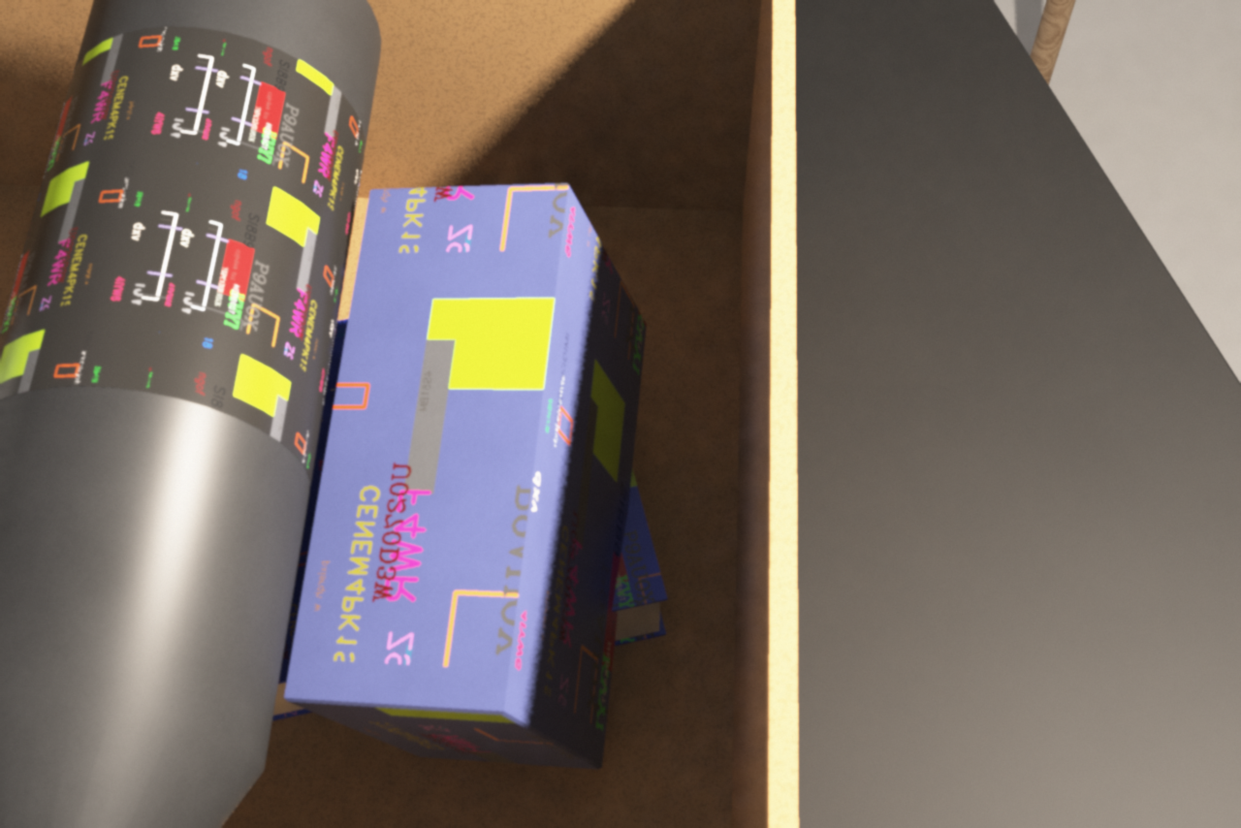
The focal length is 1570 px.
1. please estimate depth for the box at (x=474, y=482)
41.6 cm
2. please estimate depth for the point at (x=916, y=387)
57.0 cm
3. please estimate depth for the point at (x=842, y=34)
66.1 cm
